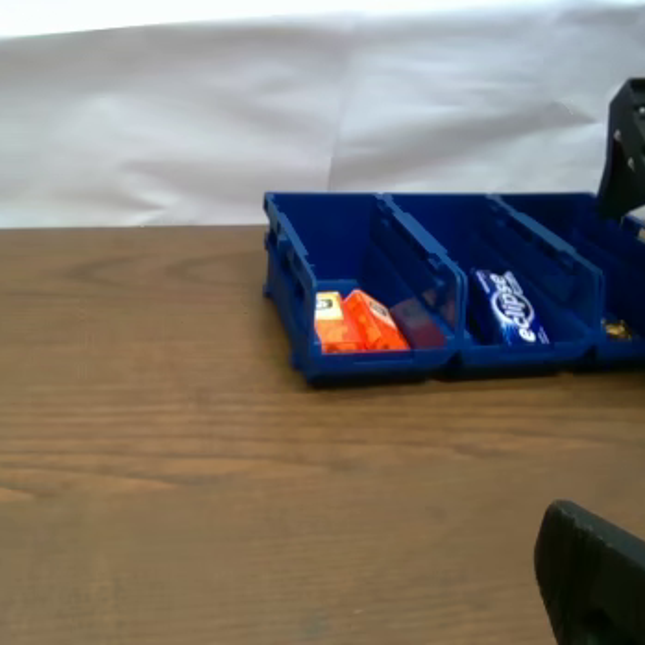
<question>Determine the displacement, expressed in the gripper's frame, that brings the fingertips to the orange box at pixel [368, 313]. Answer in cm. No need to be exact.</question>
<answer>right: 7 / down: 11 / forward: 31</answer>
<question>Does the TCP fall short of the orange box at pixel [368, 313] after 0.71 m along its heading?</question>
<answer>No.</answer>
